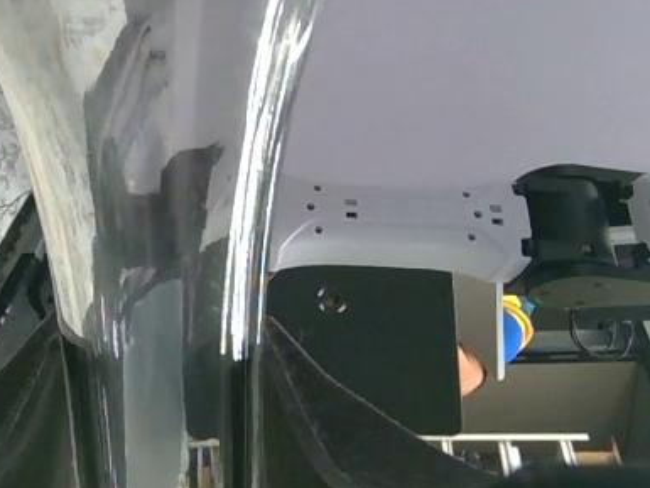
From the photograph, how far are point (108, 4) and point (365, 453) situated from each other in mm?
67

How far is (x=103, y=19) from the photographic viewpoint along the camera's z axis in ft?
0.315

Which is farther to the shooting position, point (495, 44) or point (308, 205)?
point (495, 44)

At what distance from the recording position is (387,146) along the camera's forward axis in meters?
0.901

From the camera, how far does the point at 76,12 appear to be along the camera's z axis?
95 mm

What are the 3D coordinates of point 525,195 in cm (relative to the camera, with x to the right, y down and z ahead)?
(14.1, -3.6, 56.5)

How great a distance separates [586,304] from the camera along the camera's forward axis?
1.873ft

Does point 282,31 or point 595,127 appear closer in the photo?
point 282,31

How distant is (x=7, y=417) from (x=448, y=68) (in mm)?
801

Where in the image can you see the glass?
[156, 108]

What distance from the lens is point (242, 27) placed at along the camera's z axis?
104 mm

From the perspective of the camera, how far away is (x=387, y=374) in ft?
3.500

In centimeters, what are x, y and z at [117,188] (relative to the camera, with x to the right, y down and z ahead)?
(-3.1, -0.8, 10.3)

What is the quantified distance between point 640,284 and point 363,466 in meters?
0.514

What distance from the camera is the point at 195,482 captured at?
11.7 cm

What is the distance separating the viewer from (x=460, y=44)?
32.11 inches

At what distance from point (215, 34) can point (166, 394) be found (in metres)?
0.055

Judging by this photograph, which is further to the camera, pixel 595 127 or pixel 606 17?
pixel 595 127
